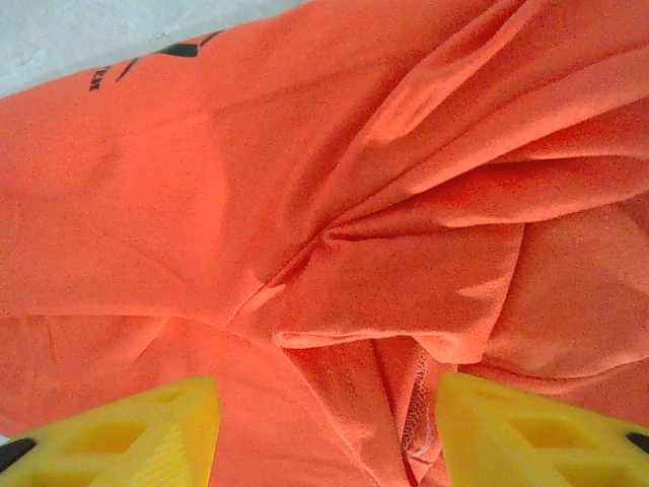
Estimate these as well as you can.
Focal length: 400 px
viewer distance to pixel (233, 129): 13.7 cm.
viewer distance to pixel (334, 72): 12.0 cm.
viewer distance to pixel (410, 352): 13.3 cm.
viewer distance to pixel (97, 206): 17.1 cm.
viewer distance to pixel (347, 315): 11.7 cm.
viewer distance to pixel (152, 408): 7.4 cm.
